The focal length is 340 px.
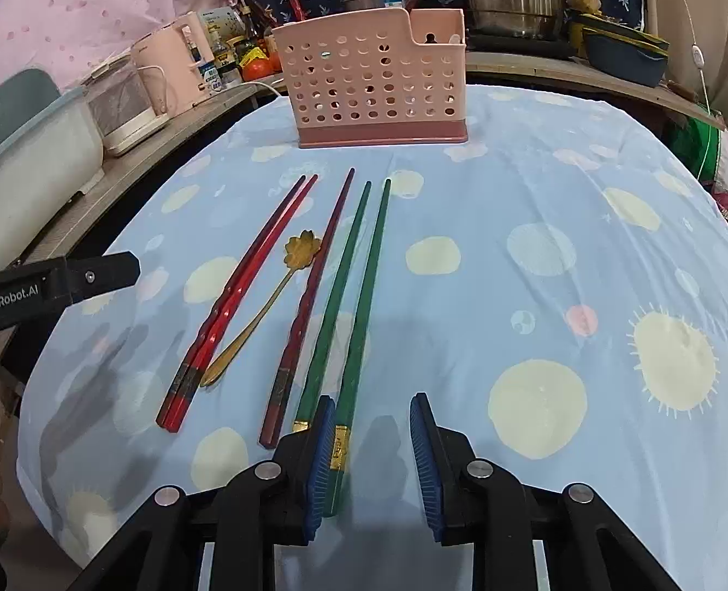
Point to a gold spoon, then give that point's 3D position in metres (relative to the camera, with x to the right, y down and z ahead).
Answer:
(262, 311), at (-0.061, 0.009, 0.198)

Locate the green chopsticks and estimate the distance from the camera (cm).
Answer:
(364,309), 18.3 cm

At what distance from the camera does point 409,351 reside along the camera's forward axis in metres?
0.161

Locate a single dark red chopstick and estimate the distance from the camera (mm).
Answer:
(306, 303), 192 mm

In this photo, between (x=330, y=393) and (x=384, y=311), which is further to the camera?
(x=384, y=311)

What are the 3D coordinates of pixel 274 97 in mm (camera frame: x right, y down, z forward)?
(-207, -463, 674)

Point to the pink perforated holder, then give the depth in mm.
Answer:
(379, 87), 284 mm

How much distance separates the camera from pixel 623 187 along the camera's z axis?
22.3 cm

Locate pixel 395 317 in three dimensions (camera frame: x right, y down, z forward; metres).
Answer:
(0.017, 0.012, 0.176)

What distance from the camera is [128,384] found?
0.180 metres

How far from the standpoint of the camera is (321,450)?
0.088 metres

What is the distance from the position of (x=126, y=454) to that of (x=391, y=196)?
0.255 metres

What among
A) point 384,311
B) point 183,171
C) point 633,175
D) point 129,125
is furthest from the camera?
point 129,125

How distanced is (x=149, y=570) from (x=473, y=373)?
0.144m

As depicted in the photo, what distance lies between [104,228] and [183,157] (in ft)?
0.634

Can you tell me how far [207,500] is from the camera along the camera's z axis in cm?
6.7

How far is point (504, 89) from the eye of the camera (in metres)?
0.438

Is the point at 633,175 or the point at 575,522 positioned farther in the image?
the point at 633,175

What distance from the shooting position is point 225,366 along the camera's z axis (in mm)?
173

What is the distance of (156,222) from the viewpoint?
31.8cm

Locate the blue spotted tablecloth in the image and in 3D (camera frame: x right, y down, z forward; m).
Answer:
[535, 311], at (0.090, 0.007, 0.162)

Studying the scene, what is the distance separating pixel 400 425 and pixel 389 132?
0.946ft
